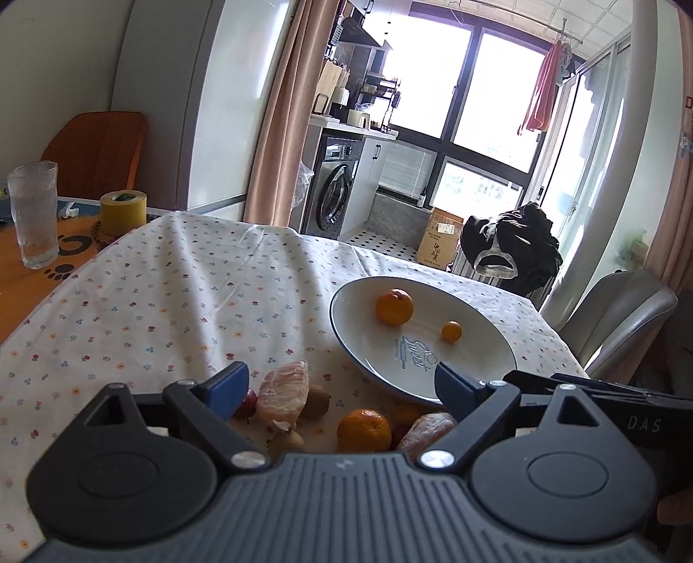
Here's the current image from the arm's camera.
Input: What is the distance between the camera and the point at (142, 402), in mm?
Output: Roughly 80 millimeters.
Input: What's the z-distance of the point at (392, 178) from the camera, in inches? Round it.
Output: Roughly 109 inches.
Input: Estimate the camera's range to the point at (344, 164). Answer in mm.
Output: Roughly 1853 millimeters.
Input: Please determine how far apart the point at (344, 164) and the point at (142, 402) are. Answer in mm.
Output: Roughly 1941 millimeters.
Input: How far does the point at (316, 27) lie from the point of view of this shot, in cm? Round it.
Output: Roughly 93 centimeters.
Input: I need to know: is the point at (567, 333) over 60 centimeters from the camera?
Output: Yes.
